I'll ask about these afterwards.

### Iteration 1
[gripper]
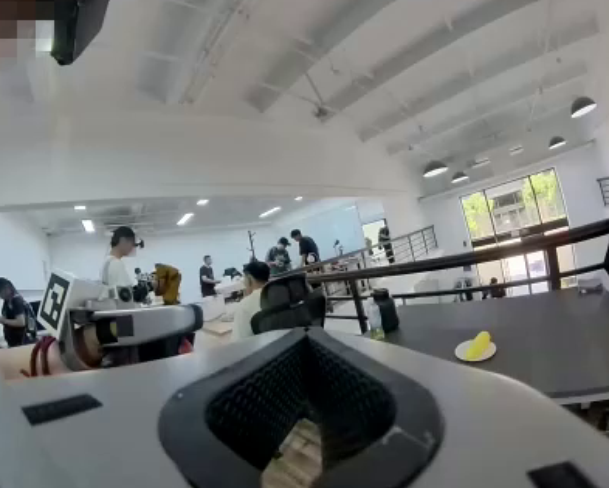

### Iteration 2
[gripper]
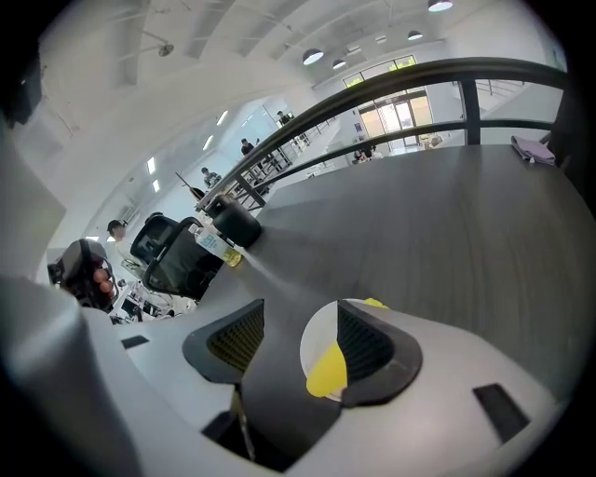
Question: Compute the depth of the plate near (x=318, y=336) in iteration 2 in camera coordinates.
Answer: Approximately 0.2 metres

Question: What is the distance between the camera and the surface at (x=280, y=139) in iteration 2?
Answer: Approximately 0.6 metres

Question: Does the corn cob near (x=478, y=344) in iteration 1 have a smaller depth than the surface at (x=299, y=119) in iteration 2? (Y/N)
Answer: N

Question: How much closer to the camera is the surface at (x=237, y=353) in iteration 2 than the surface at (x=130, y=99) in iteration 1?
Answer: 2.0 metres

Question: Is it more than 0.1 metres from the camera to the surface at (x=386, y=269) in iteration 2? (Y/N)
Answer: Y

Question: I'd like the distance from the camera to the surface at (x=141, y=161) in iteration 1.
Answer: Approximately 2.3 metres

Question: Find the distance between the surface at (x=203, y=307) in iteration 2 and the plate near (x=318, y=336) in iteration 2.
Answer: Approximately 0.5 metres

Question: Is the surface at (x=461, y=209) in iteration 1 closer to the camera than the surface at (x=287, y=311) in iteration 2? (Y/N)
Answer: N

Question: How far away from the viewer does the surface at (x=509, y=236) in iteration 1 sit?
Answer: Approximately 5.5 metres

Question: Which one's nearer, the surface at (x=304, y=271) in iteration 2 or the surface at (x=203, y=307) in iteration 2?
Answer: The surface at (x=304, y=271) in iteration 2

